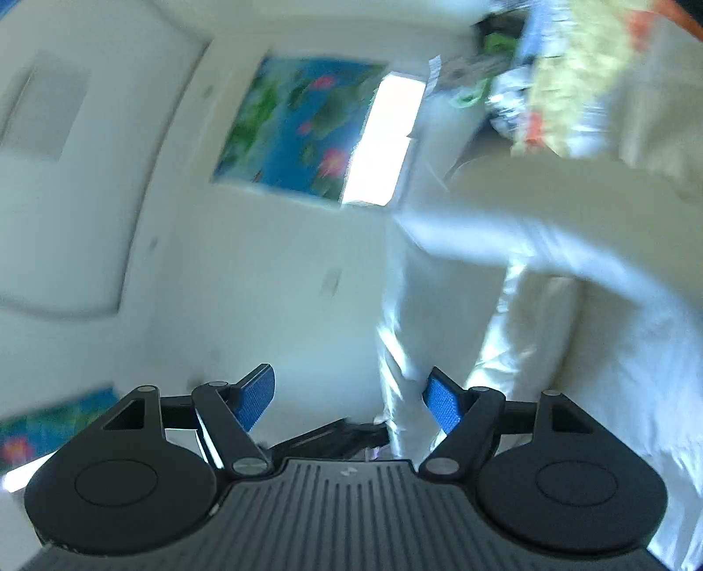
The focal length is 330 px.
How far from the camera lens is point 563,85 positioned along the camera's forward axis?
0.260m

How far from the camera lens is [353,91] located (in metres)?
2.128

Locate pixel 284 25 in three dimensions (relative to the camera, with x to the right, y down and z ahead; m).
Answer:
(-0.576, -2.463, 2.205)

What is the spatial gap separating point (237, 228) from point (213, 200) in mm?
340

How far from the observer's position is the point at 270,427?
2.395 m

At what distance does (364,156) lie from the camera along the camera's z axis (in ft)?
7.108

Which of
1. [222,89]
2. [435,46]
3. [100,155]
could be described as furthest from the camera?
[222,89]

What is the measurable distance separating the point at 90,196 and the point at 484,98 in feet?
8.625

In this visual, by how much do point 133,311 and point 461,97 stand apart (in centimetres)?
298.4

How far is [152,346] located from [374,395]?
2010 millimetres

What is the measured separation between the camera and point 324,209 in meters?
2.215

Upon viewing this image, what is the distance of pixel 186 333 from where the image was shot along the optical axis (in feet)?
8.149

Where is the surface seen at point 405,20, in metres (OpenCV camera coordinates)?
(0.475, -2.238, 1.948)

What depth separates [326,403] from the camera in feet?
7.476

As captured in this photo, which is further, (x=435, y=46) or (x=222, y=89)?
(x=222, y=89)

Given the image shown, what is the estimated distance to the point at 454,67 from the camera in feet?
5.326

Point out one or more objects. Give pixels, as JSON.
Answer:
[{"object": "jacket", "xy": [549, 268]}]

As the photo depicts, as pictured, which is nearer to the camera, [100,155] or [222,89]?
[100,155]
